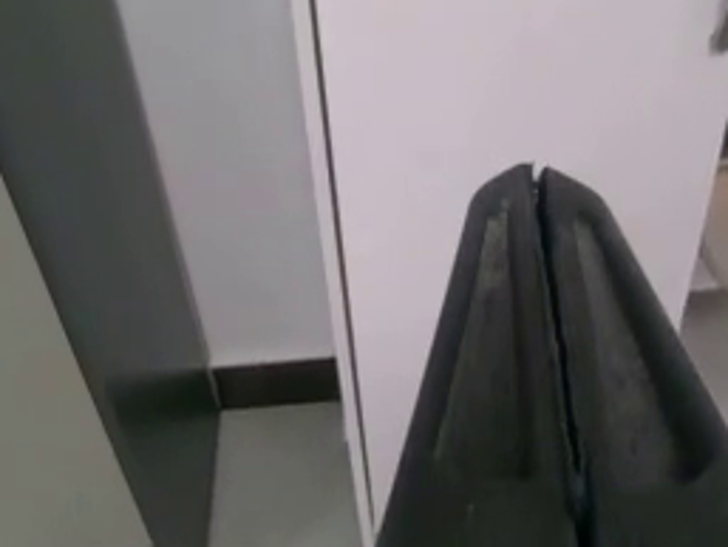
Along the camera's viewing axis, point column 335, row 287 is 24.0 in out.
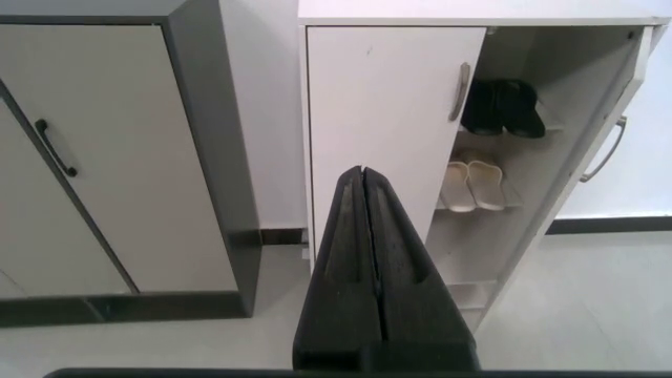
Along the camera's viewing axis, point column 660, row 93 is 35.4 in out.
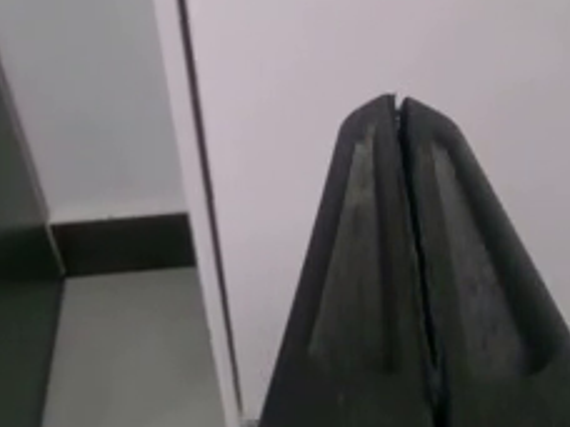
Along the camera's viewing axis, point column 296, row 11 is 13.1 in out.
